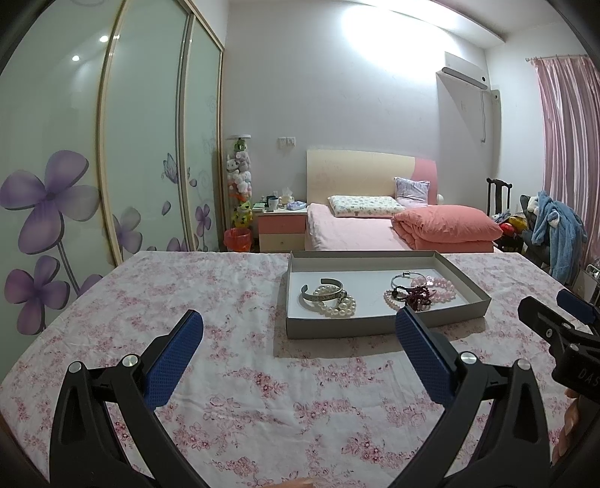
[request] Give the depth of the pink floral tablecloth seen at column 188, row 300 relative to the camera. Answer in m.
[reply] Roughly 0.34 metres.
[request] Tell me how much more distant the bed seen at column 375, row 229 is than the shallow grey tray seen at column 383, row 327. Answer in m.
[reply] Roughly 1.40 metres.
[request] Say how far the nightstand seen at column 281, row 229 is from the bed seen at column 375, row 229. Answer in m.
[reply] Roughly 0.86 metres.
[request] Could you work out the distance between the pink floral tablecloth seen at column 188, row 300 and the silver cuff seen at column 323, row 291? Answer in m.
[reply] Roughly 0.23 metres.
[request] Let me know the depth of the silver cuff seen at column 323, row 291. Answer in m.
[reply] Roughly 0.37 metres.
[request] Could you estimate how far the nightstand seen at column 281, row 229 is from the camera? Answer in m.
[reply] Roughly 2.12 metres.
[request] Let me know the depth of the spot at pixel column 404, row 170. Answer in m.
[reply] Roughly 2.21 metres.
[request] Is the spot at pixel column 253, row 368 or is the spot at pixel column 452, row 181 the farther one from the camera?
[reply] The spot at pixel column 452, row 181.
